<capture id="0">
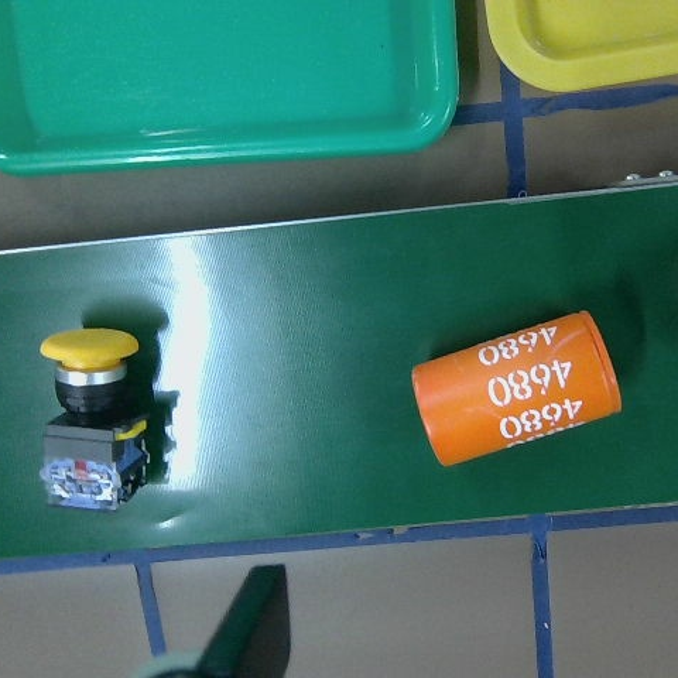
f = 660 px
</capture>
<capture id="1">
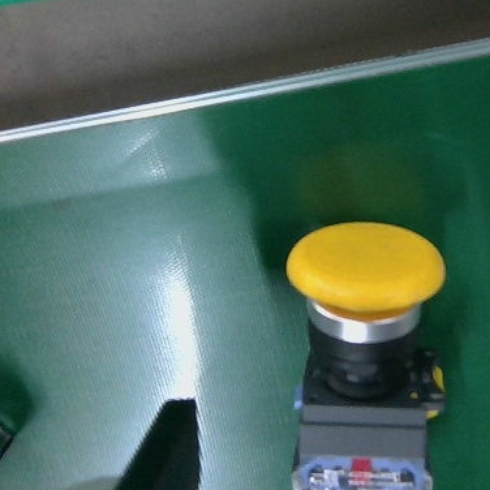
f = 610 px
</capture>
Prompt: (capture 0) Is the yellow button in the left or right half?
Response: Left

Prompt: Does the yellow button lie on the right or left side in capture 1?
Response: Right

